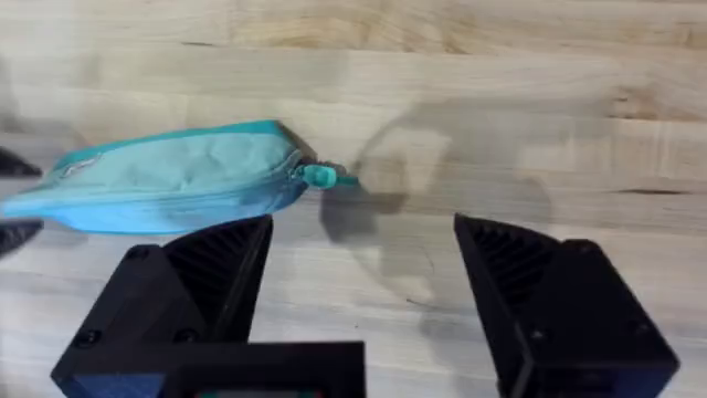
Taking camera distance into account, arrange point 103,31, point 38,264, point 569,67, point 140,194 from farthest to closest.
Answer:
1. point 38,264
2. point 103,31
3. point 569,67
4. point 140,194

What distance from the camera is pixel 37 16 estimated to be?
374 mm

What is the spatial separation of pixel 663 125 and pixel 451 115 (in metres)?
0.169

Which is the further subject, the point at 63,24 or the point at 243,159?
the point at 63,24

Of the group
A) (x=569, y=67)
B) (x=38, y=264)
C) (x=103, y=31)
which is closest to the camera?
(x=569, y=67)

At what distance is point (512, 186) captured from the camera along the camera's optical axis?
0.344 metres

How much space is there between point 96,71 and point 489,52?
0.353 m

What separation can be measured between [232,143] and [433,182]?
169 millimetres

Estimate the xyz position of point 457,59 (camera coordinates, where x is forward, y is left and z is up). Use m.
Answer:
(0.338, -0.083, 0.112)

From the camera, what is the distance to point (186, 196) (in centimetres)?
29.0

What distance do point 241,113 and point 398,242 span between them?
0.182m

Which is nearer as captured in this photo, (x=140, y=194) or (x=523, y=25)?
(x=140, y=194)

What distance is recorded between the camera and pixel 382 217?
1.177 ft

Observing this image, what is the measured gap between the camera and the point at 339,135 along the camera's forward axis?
35.5 centimetres

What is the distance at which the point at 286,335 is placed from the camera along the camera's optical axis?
38.0cm

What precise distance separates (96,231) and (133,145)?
7.3 centimetres

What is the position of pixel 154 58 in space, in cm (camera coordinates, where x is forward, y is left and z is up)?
(36.6, 18.5, 12.3)

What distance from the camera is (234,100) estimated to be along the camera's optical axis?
362 mm

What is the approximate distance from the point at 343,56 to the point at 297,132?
0.076m

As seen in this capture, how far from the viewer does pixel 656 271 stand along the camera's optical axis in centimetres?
33.8

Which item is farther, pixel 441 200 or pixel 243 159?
pixel 441 200

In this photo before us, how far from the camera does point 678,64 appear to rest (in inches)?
12.63

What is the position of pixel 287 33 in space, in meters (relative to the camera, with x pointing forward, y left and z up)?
(0.351, 0.061, 0.139)
